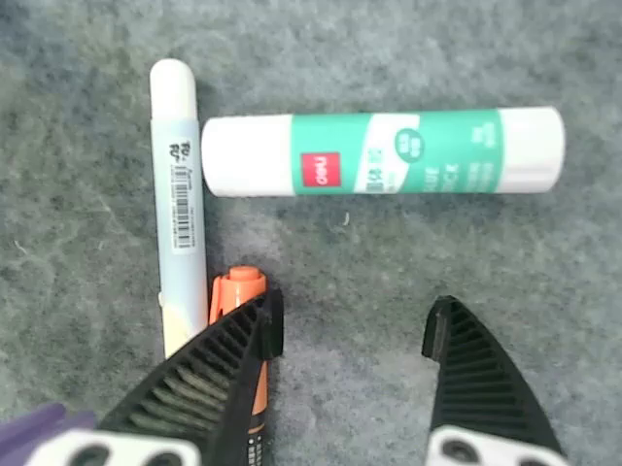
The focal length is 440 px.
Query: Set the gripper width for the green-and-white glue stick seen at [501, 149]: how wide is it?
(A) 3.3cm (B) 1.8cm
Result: (B) 1.8cm
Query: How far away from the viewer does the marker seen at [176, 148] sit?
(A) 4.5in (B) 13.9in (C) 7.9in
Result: (A) 4.5in
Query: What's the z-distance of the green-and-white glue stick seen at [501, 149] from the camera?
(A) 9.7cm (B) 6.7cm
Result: (A) 9.7cm
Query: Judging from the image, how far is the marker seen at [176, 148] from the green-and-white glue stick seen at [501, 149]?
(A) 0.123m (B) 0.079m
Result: (B) 0.079m
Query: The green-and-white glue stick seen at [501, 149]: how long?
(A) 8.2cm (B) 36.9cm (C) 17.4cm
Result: (A) 8.2cm
